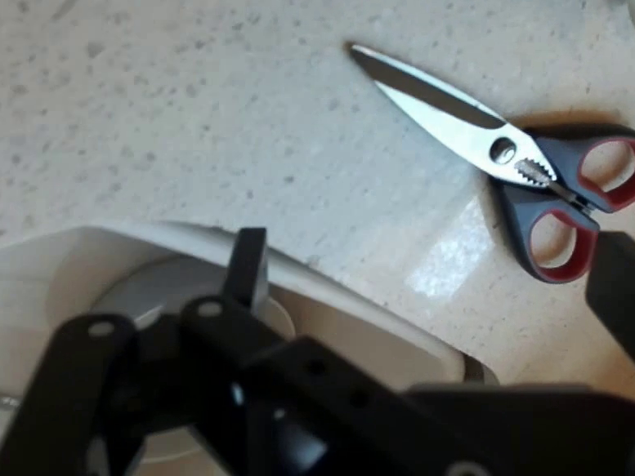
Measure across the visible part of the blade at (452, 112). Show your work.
True size ≈ 2.1 cm
Opposite edges: (435, 137), (465, 94)
Size in pixels = √((465 − 435)² + (137 − 94)²) = 52 px
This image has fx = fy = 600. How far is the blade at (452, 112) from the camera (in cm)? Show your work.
Depth = focal length × true size / size in pixels = 600 × 2.1 / 52 = 24.2 cm
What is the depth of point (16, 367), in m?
0.460
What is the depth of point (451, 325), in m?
0.331
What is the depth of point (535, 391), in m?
0.096
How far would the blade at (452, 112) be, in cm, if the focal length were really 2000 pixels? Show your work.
Depth = focal length × true size / size in pixels = 2000 × 2.1 / 52 = 80.8 cm
